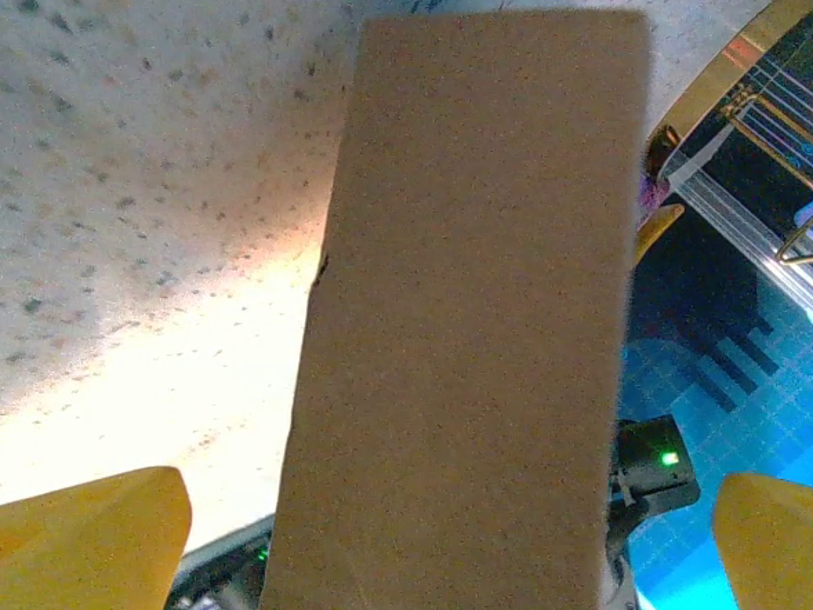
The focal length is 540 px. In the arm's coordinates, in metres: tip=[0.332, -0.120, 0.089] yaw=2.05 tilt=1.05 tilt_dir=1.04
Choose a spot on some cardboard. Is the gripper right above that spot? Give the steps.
Cardboard: pixel (443, 496)
Where the gripper would land: (186, 193)
Gap right in the image ≈ 0.000 m
Gap up in the image ≈ 0.013 m, after correcting for the viewing angle (in raw pixels, the point is below the landing spot)
Image right, in the arm's axes = (cos(yaw), sin(yaw)) = (cos(2.05), sin(2.05)) = (-0.461, 0.887)
Image up, in the arm's axes = (-sin(yaw), cos(yaw)) = (-0.887, -0.461)
Move = gap right × image right + gap up × image up = 0.000 × (-0.461, 0.887) + 0.013 × (-0.887, -0.461) = (-0.012, -0.006) m
New position = tip + move = (0.332, -0.120) + (-0.012, -0.006) = (0.320, -0.126) m
Length of the move = √((-0.012)² + (-0.006)²) = 0.013 m
Lined up (within 0.02 m)? 0.013 < 0.02, so yes
